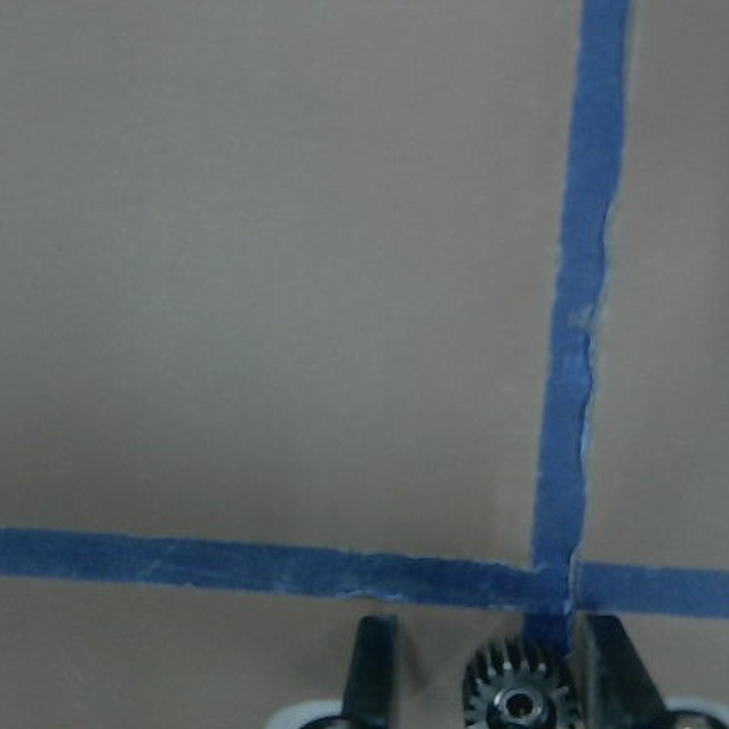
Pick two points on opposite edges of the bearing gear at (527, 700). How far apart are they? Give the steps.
True size ≈ 2.1 cm
Endpoints: (465, 709), (573, 694)
Size in pixels = √((573 - 465)² + (709 - 694)²) = 109 px
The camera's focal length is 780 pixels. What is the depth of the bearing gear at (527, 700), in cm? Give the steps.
Distance = focal length · true size / size in pixels = 780 · 2.1 / 109 = 15.0 cm
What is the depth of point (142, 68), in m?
0.142
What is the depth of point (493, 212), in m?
0.145
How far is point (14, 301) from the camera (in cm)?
14.8
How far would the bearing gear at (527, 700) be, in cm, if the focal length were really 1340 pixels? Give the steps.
Distance = focal length · true size / size in pixels = 1340 · 2.1 / 109 = 25.8 cm
